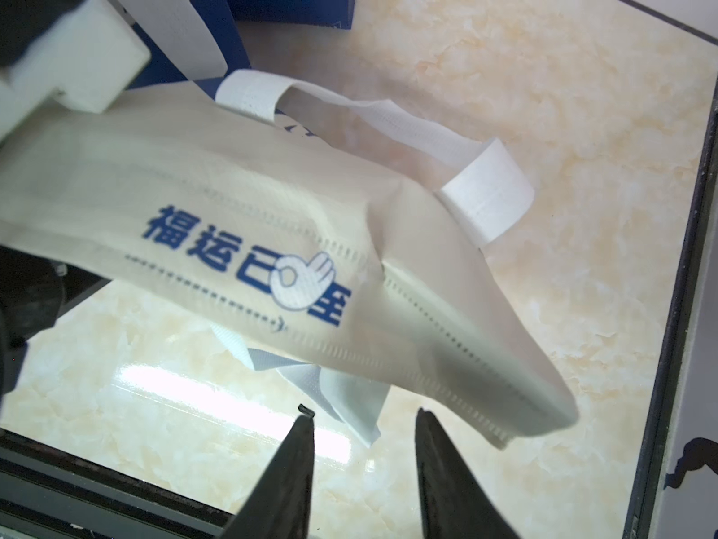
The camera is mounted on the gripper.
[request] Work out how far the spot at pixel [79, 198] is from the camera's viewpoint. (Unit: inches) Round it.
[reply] 3 inches.
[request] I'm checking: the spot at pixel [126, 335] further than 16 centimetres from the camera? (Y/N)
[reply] Y.
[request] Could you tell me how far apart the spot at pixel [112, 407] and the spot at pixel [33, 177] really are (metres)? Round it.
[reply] 0.32 metres.
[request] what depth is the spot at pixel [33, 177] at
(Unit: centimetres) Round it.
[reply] 8 centimetres.
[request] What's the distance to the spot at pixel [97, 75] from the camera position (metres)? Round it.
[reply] 0.09 metres.
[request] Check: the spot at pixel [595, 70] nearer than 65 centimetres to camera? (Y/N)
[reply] Y.
